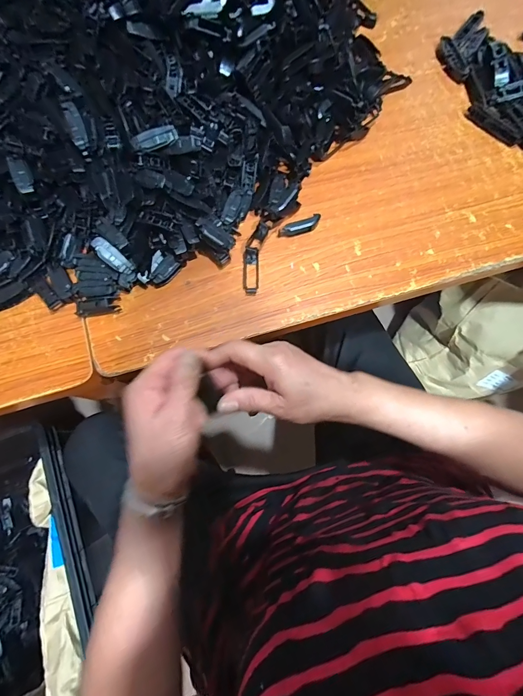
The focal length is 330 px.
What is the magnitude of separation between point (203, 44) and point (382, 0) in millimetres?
332

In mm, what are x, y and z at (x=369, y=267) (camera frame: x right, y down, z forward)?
(132, -99, 410)

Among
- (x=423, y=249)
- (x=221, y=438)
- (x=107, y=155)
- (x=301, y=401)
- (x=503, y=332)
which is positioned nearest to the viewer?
(x=301, y=401)

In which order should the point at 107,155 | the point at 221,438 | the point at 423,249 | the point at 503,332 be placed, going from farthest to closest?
the point at 221,438 > the point at 503,332 > the point at 423,249 > the point at 107,155

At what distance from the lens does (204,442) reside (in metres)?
0.87

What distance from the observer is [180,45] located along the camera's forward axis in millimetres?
411

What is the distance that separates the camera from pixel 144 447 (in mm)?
264

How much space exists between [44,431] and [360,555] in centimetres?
61.4

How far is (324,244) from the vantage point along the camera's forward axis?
417mm

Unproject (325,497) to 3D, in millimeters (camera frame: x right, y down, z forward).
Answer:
(76, 178, 398)

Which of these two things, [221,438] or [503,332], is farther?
[221,438]

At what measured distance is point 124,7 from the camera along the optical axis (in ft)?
1.28

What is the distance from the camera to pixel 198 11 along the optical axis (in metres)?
0.39

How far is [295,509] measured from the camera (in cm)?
39.8

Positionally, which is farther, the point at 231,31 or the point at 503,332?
the point at 503,332

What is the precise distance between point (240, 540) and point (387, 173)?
0.51m

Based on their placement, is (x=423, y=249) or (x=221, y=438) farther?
(x=221, y=438)

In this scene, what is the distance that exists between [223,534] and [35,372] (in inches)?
11.21

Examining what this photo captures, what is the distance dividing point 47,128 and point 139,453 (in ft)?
1.16

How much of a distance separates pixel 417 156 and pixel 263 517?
518 millimetres

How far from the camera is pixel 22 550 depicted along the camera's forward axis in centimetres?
77.6

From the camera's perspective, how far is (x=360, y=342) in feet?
1.73

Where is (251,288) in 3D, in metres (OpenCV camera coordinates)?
(-0.012, -0.071, 0.398)
